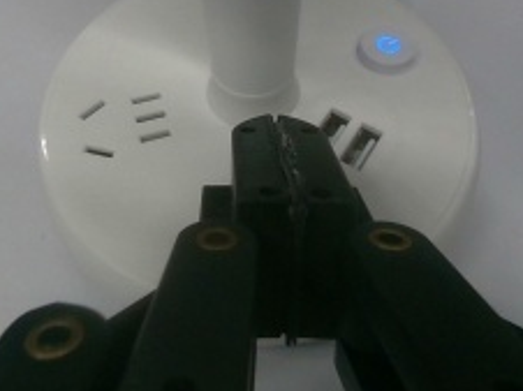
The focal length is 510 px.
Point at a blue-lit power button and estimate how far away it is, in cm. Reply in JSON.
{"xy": [385, 49], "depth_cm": 13.7}
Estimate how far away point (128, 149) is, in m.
0.126
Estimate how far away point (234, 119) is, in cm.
12.7
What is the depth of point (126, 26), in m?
0.151
